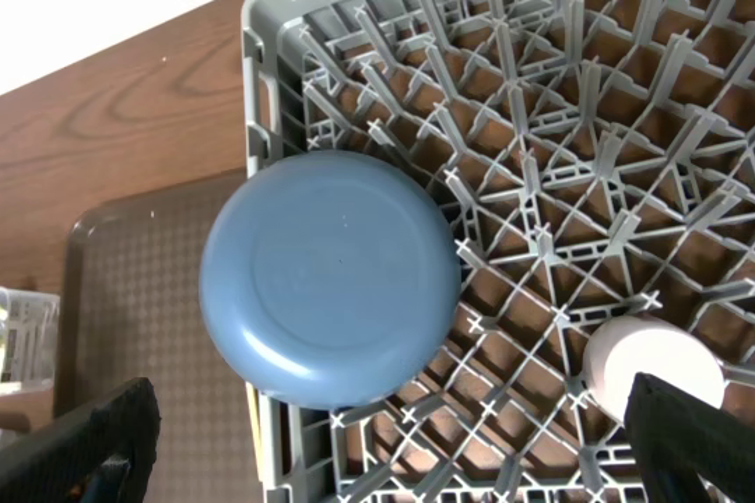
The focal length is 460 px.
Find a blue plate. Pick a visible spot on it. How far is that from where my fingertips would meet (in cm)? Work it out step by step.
Where the fingertips would meet: at (394, 415), depth: about 9.5 cm
Blue plate: at (330, 263), depth: about 30.9 cm
Ahead = object depth - fingertip depth = 30.9 - 9.5 = 21.4 cm
Right of the fingertips: about -4.4 cm
Down from the fingertips: about -2.5 cm
Straight-line distance = sqrt(ahead^2 + right^2 + down^2) = sqrt(21.4^2 + (-4.4)^2 + (-2.5)^2) = 22.0 cm
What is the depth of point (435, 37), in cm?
41.1
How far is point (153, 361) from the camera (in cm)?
49.0
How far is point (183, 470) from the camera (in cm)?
45.2
